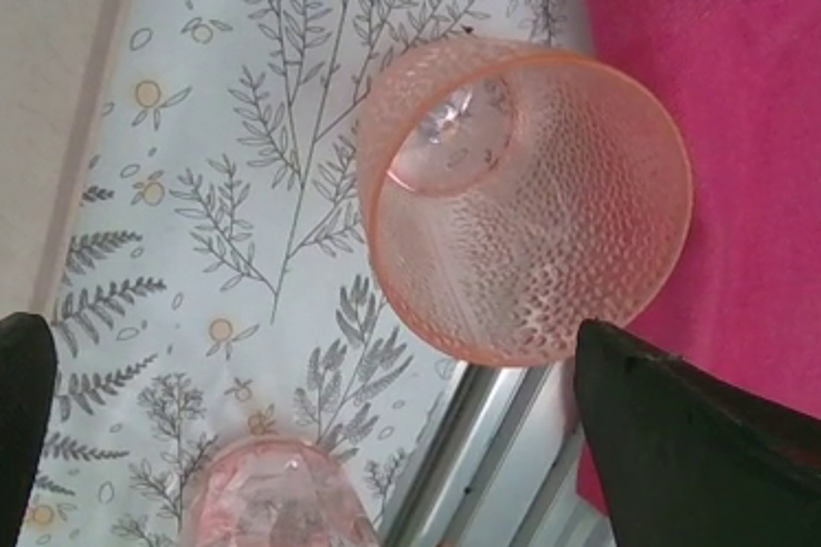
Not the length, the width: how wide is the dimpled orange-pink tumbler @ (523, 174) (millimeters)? 77 millimeters.
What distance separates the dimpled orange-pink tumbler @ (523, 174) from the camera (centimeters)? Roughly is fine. 27 centimeters.
